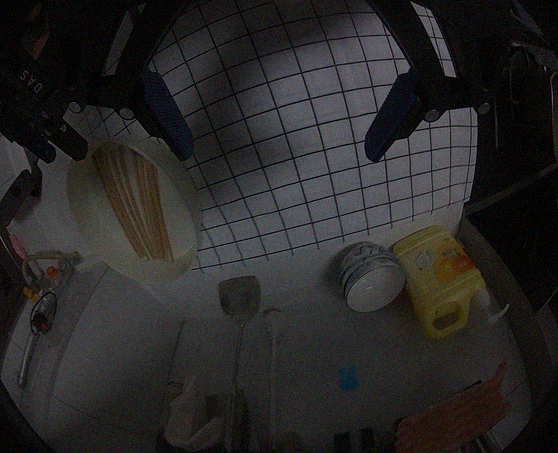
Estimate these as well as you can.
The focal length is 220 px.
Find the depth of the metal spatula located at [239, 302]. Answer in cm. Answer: 39.7
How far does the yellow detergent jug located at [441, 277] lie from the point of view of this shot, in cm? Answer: 27.1
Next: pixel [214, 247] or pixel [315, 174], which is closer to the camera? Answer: pixel [315, 174]
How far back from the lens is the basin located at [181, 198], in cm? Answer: 25.3
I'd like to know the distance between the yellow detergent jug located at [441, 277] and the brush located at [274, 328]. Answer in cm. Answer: 33.2
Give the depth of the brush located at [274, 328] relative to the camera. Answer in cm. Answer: 40.1
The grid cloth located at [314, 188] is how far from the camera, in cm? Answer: 33.1
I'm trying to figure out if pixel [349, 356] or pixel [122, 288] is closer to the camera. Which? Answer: pixel [349, 356]
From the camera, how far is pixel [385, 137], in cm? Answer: 8.4
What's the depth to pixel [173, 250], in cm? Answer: 37.8
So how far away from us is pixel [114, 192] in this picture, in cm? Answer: 30.5
